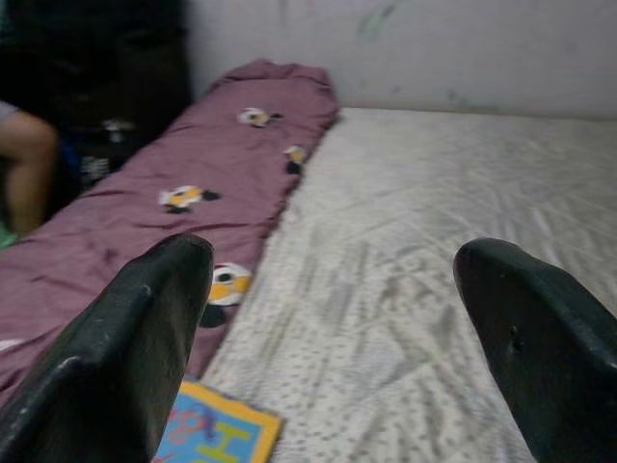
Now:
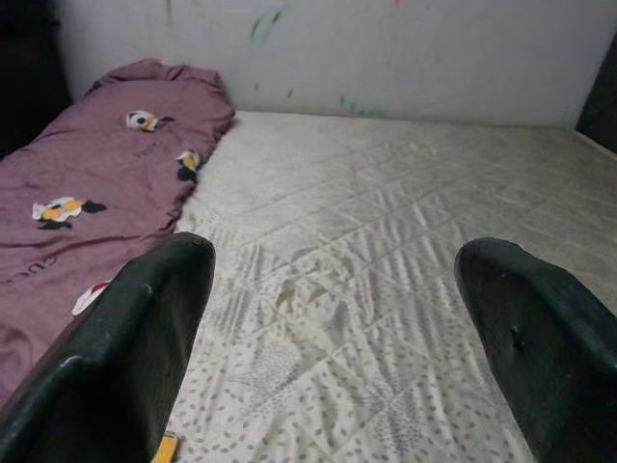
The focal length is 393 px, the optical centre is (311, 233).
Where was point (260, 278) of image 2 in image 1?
[364, 273]
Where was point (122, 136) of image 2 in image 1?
[236, 131]
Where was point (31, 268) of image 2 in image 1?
hidden
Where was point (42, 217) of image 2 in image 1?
[168, 202]
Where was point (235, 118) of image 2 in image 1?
[339, 114]
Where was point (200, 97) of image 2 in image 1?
[307, 95]
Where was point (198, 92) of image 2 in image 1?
[306, 89]
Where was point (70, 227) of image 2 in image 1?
[191, 212]
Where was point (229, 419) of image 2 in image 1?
[330, 408]
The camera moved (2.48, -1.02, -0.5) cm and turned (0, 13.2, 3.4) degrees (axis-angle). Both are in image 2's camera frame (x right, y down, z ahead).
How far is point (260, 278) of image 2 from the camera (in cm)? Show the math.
In image 1: (364, 273)
Lens distortion: small
With the camera's turn undone = (364, 273) rotated by (0, -13.2, -3.4) degrees = (275, 272)
Parallax in x = 275 - 260 = 15 px
Pixels from centre = 275 - 311 = -36 px
Depth = (focal length * move right - pixels from centre * move ahead) / parallax = (393 * 2.48 - (-36) * (-0.5)) / 15 = (974.64 - 18) / 15 = 956.64 / 15 = 63.8 cm
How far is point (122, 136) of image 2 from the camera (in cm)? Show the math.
In image 1: (236, 131)
Lens distortion: small
With the camera's turn undone = (236, 131) rotated by (0, -13.2, -3.4) degrees = (129, 131)
Parallax in x = 129 - 122 = 7 px, too small to triangulate
Depth: about 102.2 cm
